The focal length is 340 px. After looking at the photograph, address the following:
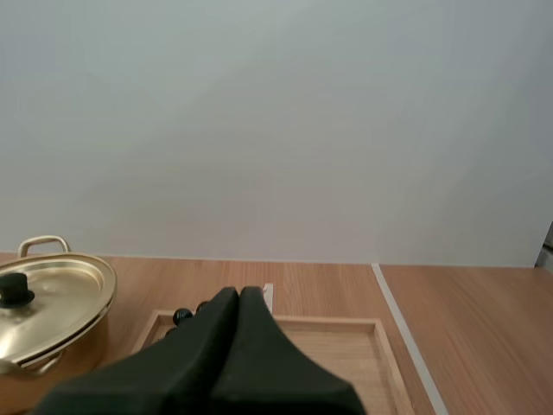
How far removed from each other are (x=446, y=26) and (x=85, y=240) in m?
0.576

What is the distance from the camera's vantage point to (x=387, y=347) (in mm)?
341

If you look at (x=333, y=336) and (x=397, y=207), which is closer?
(x=333, y=336)

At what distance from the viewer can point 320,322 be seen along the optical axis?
0.374 meters

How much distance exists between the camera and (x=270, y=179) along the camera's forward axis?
0.471 metres

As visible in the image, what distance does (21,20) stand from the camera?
1.281 feet

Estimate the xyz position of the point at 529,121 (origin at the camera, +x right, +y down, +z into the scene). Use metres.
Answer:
(0.325, -0.116, 0.433)

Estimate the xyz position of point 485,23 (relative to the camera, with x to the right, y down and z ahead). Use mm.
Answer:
(239, -216, 386)

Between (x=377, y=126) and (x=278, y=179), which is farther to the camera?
(x=278, y=179)

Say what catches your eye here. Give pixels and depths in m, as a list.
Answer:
- tray [346, 347]: 0.361 m
- pot [47, 298]: 0.322 m

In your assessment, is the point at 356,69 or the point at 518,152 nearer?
the point at 356,69

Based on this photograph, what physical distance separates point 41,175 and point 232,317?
50.4 centimetres

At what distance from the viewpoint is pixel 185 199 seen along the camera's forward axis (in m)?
0.487

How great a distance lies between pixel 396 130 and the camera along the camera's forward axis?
0.440 m

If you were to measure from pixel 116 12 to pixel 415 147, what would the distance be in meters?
0.403

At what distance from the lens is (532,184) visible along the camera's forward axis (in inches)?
18.47

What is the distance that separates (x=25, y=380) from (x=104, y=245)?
0.283m

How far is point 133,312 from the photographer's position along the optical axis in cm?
41.5
